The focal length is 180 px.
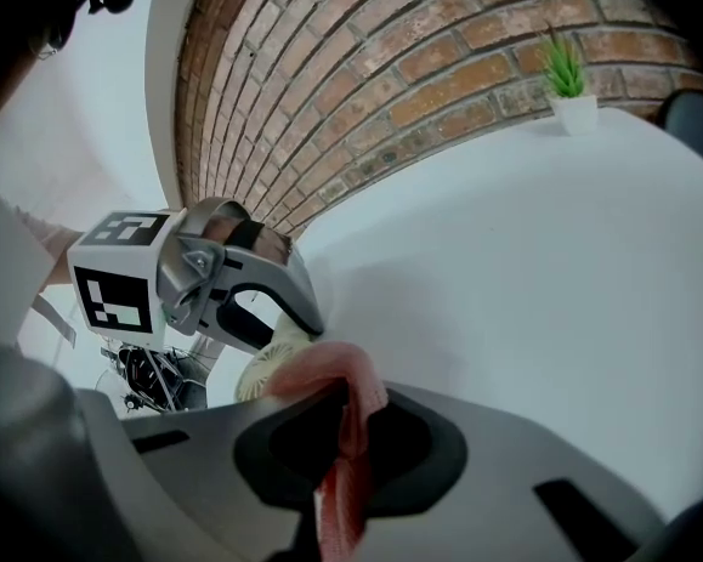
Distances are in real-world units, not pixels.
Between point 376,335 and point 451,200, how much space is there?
166mm

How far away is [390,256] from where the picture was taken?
19.1 cm

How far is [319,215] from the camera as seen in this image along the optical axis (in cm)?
60.0

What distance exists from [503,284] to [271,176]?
2.177ft

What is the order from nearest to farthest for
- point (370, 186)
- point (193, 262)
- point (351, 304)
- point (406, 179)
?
point (193, 262) → point (351, 304) → point (406, 179) → point (370, 186)

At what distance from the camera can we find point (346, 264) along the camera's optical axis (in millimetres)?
247

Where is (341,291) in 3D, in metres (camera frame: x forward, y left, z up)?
(0.210, 0.011, -0.013)

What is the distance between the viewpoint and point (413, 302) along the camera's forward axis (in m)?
0.13

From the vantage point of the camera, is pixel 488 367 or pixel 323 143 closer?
pixel 488 367

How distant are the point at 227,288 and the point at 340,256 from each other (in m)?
0.18

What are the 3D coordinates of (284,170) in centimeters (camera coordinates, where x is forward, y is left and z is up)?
(49.3, 20.2, 33.5)

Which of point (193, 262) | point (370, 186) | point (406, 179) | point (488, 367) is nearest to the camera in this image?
point (488, 367)

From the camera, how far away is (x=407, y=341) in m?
0.12

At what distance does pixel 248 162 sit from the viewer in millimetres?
512

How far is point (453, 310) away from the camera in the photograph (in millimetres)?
108

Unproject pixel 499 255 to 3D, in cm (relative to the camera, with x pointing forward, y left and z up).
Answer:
(10.6, -10.2, 1.8)

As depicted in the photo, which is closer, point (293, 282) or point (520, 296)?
point (520, 296)

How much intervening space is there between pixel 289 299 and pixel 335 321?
0.196 feet

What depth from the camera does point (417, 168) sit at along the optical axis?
0.31 m

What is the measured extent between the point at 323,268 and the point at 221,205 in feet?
0.58

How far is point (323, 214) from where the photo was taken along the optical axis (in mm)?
568

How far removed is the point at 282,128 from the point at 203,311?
483mm

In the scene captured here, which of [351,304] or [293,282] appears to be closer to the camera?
[293,282]
